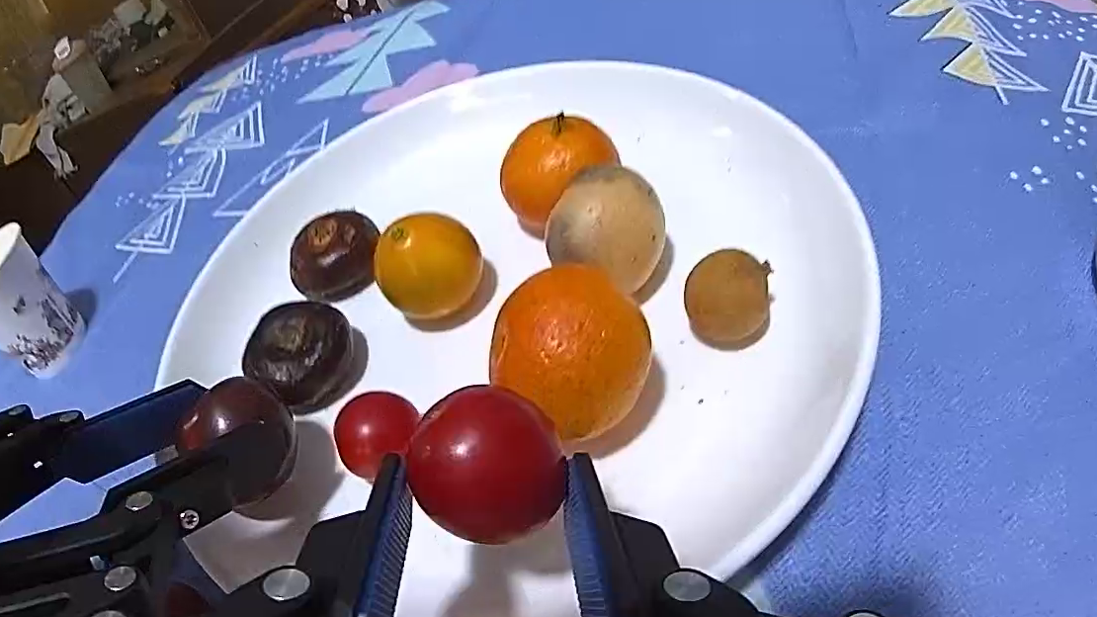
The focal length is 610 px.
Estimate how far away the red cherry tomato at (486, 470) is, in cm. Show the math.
Actual size ≈ 3.2 cm
Endpoints: (455, 392), (514, 538)
Apparent size = √((514 − 455)² + (538 − 392)²) = 157 px
Distance from the camera = focal length × actual size / apparent size = 610 × 3.2 / 157 = 12.4 cm
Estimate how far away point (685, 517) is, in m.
0.14
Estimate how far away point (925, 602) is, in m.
0.12
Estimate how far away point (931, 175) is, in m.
0.20
